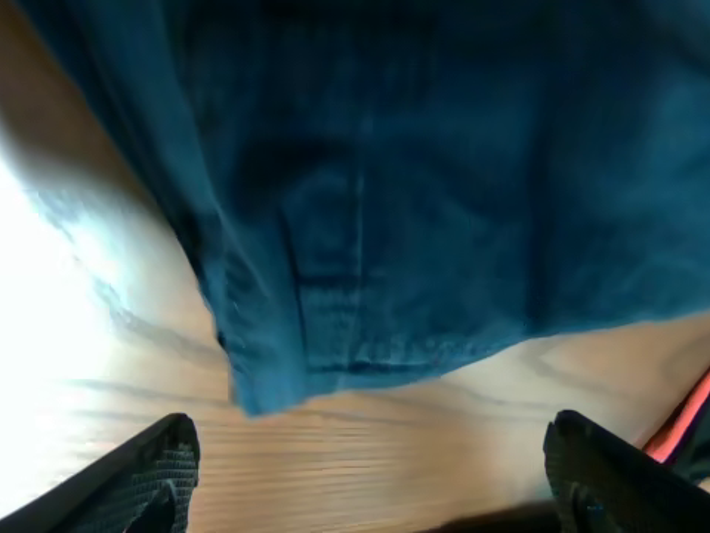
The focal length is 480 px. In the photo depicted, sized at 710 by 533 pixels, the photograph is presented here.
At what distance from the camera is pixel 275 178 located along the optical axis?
4.42 inches

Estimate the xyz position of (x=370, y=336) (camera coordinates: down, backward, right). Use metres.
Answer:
(0.023, -0.155, 0.005)

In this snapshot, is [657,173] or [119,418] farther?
[657,173]

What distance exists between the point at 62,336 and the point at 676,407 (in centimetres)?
41.0

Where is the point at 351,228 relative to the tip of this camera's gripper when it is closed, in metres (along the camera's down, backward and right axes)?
(-0.044, -0.032, -0.004)

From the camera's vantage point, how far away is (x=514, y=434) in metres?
0.262

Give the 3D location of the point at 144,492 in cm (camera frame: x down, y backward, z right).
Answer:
(3.5, -7.6, -3.3)

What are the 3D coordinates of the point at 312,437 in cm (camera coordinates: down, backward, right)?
(6.5, -18.4, -1.6)

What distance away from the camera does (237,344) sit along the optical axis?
0.447 feet

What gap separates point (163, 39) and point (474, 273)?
0.112 meters

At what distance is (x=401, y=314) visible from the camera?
0.509 feet

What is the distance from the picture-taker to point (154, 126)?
95 millimetres

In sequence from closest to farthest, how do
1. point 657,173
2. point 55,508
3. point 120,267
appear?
point 55,508
point 120,267
point 657,173

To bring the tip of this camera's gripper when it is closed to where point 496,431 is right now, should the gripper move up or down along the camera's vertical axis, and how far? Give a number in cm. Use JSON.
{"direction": "down", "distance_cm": 5.3}

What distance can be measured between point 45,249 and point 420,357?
0.118m

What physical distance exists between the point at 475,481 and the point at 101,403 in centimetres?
22.5

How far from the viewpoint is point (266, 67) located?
98 mm

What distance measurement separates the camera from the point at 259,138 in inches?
4.18

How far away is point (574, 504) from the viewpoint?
0.273ft

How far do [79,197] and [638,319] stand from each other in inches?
9.25

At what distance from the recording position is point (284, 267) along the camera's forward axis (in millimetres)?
125

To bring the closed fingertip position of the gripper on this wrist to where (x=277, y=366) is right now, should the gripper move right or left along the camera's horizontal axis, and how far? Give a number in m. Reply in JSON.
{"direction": "left", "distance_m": 0.026}

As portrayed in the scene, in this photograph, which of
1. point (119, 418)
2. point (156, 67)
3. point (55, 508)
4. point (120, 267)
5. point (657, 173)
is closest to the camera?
point (55, 508)

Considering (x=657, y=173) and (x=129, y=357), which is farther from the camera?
(x=657, y=173)

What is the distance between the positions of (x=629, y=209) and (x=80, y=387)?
184 millimetres

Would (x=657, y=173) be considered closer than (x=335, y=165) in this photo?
No

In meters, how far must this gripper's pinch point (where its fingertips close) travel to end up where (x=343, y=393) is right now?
0.078
